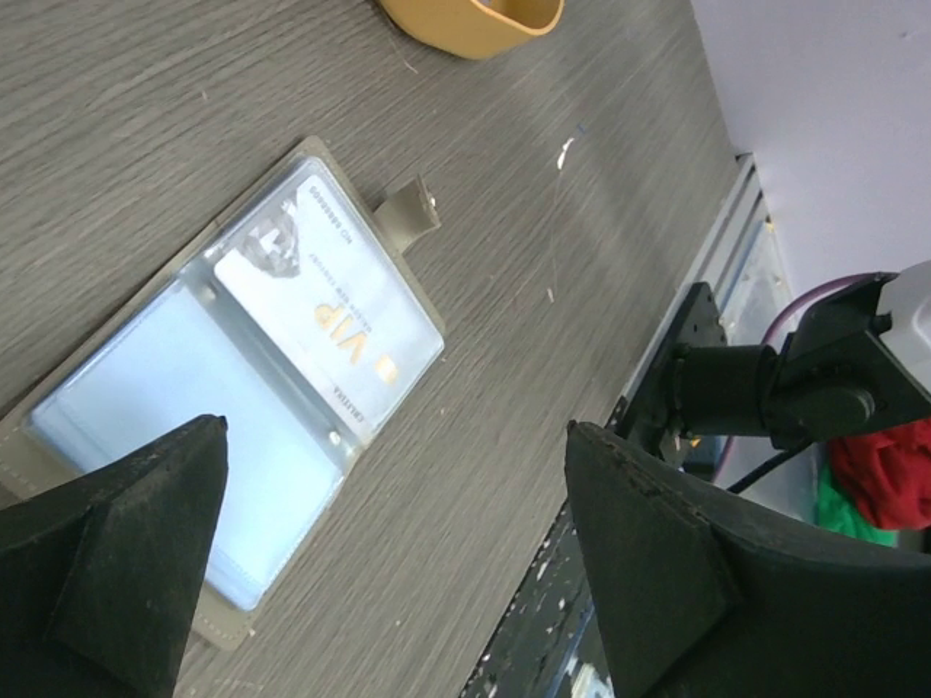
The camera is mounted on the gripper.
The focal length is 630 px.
* **pixel of the pale VIP card:** (x=332, y=298)
